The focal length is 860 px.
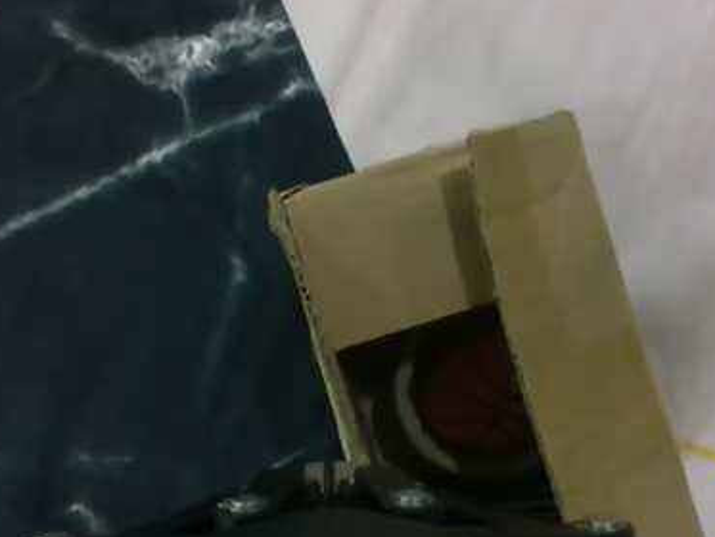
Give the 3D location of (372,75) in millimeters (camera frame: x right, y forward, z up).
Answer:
(8, 443, 99)

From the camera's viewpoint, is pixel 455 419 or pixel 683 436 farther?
pixel 683 436

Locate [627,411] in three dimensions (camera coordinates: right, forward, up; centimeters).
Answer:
(9.1, 29.6, -4.8)

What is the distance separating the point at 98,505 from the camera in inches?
17.83

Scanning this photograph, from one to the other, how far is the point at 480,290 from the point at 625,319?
0.051 meters

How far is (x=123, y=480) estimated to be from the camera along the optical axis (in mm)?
452

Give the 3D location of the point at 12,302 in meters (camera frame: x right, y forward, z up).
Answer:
(-0.180, 0.451, -0.017)

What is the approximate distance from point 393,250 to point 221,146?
0.176 m

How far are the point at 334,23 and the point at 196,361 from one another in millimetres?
188

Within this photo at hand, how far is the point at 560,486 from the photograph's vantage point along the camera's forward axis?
0.913 feet

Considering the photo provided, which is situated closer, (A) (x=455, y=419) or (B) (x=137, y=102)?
(A) (x=455, y=419)

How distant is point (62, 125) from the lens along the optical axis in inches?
17.62

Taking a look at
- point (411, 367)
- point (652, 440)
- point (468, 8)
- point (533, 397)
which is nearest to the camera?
point (533, 397)

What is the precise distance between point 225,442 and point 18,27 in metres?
0.241

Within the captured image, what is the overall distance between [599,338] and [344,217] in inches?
3.77

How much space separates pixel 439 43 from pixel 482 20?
24 mm

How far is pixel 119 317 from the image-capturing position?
0.450 meters

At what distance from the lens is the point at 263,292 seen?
44.7 centimetres

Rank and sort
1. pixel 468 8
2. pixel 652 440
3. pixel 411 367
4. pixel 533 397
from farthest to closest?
1. pixel 468 8
2. pixel 411 367
3. pixel 652 440
4. pixel 533 397

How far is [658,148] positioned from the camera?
1.444ft

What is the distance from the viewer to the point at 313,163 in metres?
0.445

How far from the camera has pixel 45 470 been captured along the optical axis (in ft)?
1.487

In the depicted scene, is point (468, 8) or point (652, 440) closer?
point (652, 440)
